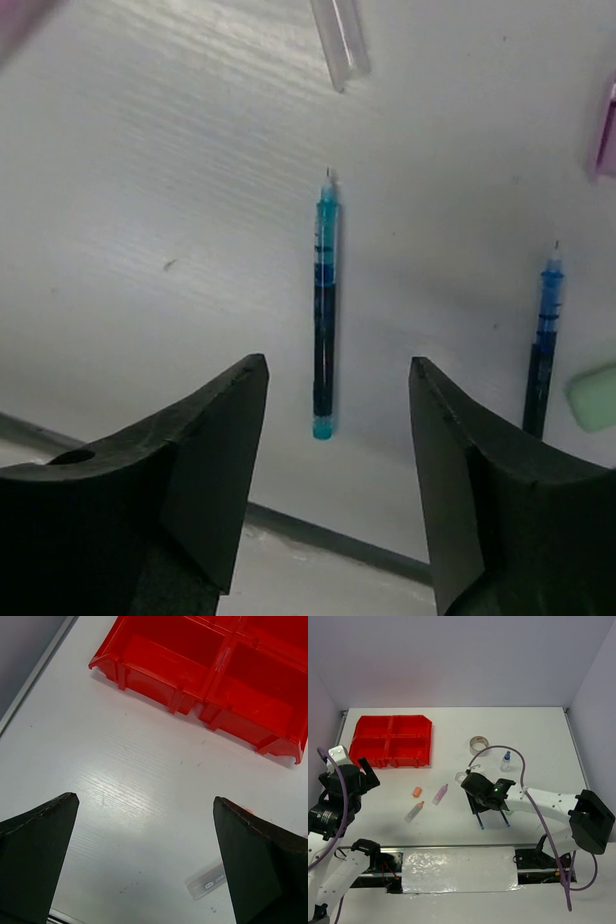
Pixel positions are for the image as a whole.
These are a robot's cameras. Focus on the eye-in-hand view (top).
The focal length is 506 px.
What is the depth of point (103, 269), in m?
0.224
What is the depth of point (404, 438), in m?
0.241
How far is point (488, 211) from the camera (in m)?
0.203
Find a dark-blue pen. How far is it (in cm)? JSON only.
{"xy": [325, 308], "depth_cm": 21.8}
